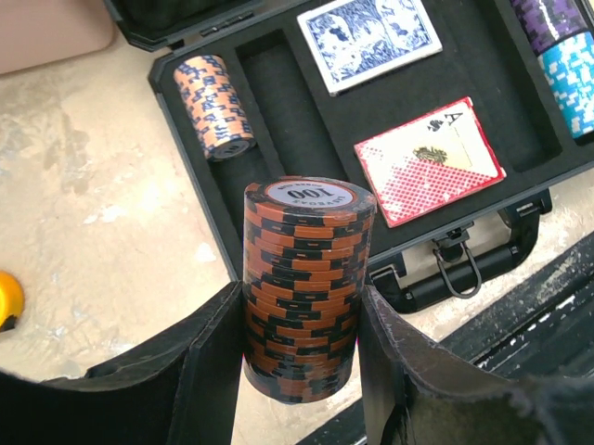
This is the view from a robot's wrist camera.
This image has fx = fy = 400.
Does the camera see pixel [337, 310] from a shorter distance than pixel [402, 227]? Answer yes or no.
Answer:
yes
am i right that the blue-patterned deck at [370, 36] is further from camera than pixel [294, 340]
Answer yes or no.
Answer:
yes
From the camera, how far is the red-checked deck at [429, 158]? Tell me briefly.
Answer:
In camera coordinates, the red-checked deck at [429, 158] has a depth of 28.2cm.
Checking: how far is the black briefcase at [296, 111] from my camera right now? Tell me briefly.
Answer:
The black briefcase at [296, 111] has a depth from the camera of 32.2cm.
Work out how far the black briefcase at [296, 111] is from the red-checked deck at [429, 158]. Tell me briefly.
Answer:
The estimated distance from the red-checked deck at [429, 158] to the black briefcase at [296, 111] is 11.2cm.
